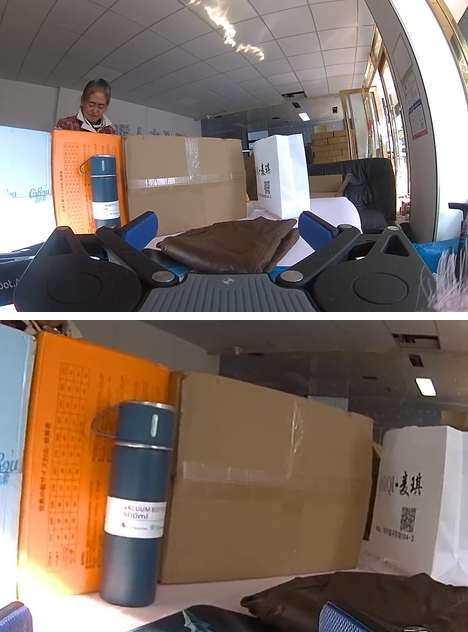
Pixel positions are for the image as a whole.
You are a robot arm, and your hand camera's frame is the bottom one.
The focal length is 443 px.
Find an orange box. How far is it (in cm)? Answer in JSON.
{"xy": [81, 468], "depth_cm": 47.6}
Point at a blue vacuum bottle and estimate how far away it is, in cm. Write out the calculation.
Location: (137, 504)
Opposite edges: (108, 500), (165, 507)
Size in pixels = √((165 − 108)² + (507 − 500)²) = 57 px
Real size ≈ 6.2 cm
Distance from the camera = focal length × real size ÷ size in pixels = 443 × 6.2 ÷ 57 = 48.2 cm
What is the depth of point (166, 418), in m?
0.458
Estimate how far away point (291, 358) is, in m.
5.728
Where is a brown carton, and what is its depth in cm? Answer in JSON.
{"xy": [265, 480], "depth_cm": 61.8}
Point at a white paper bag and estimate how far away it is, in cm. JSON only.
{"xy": [430, 498], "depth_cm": 64.6}
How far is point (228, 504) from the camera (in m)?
0.591
